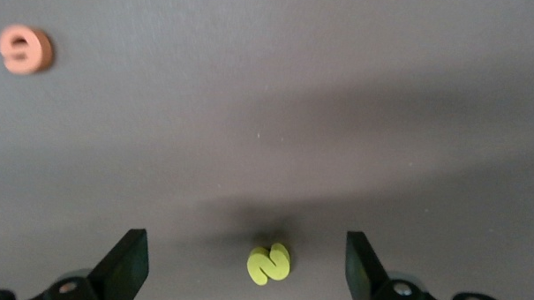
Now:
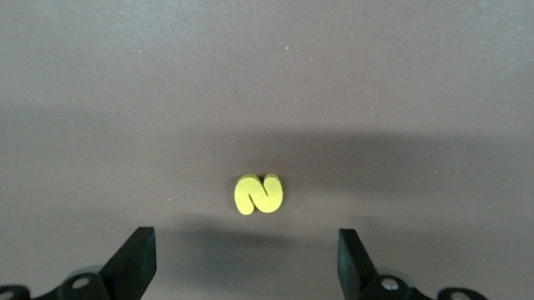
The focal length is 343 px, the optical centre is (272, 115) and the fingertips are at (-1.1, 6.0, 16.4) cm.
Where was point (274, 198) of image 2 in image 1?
[282, 267]
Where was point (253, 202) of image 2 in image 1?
[265, 273]
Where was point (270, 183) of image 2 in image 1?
[275, 255]
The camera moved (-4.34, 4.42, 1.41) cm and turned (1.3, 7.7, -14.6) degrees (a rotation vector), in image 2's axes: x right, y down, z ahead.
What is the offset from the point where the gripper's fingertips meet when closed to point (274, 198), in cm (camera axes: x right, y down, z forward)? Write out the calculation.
Match in image 1: (282, 267)
Lens distortion: small
With the camera's turn undone = (282, 267) rotated by (-1.3, -7.7, 14.6) degrees = (195, 270)
Disparity in x = 195 - 274 = -79 px
Pixels from centre = 195 - 272 = -77 px
Depth = (focal length × move right - pixels from centre × move ahead) / disparity = (343 × (-4.34) - (-77) × 1.41) / (-79) = (-1488.62 - (-108.57)) / (-79) = -1380.05 / (-79) = 17.5 cm
Right of the camera = (x - centre x) × depth / focal length = (274 - 272) × 17.5 / 343 = 0.1 cm
Down from the camera = (y - centre y) × depth / focal length = (198 - 115) × 17.5 / 343 = 4.2 cm
From the fingertips = (right, down, depth) - fingertips = (0.1, 4.2, 17.5) - (-1.1, 6.0, 16.4) = (1.2, -1.8, 1.1) cm
Between the fingers? maybe
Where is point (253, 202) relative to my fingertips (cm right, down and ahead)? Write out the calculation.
Match in image 1: (265, 273)
Lens distortion: small
With the camera's turn undone = (265, 273) rotated by (-1.3, -7.7, 14.6) degrees = (177, 273)
Disparity in x = 177 - 253 = -76 px
Pixels from centre = 177 - 272 = -95 px
Depth = (focal length × move right - pixels from centre × move ahead) / disparity = (343 × (-4.34) - (-95) × 1.41) / (-76) = (-1488.62 - (-133.95)) / (-76) = -1354.67 / (-76) = 17.8 cm
Right of the camera = (x - centre x) × depth / focal length = (253 - 272) × 17.8 / 343 = -1.0 cm
Down from the camera = (y - centre y) × depth / focal length = (202 - 115) × 17.8 / 343 = 4.5 cm
From the fingertips = (right, down, depth) - fingertips = (-1.0, 4.5, 17.8) - (-1.1, 6.0, 16.4) = (0.1, -1.5, 1.4) cm
Between the fingers? no
